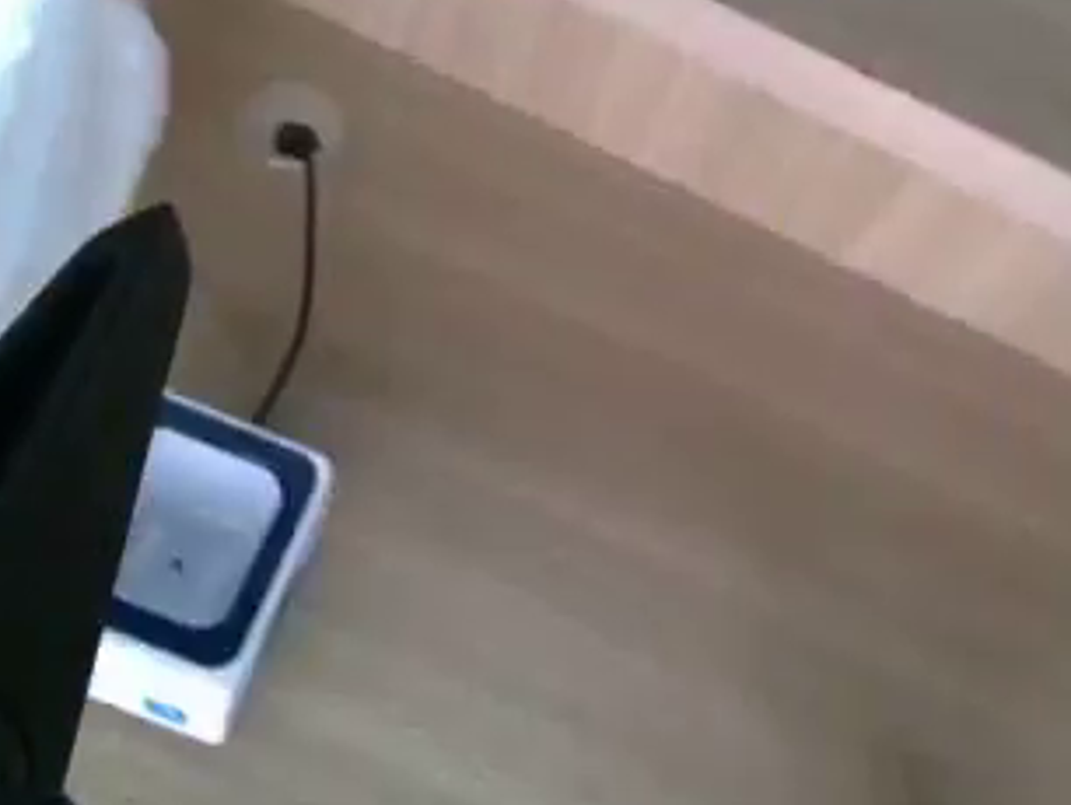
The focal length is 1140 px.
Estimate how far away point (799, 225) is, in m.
0.663
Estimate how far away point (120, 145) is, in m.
0.502
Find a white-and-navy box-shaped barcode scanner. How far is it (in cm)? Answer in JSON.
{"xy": [232, 505], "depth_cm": 44.5}
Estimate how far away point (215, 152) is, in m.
0.592
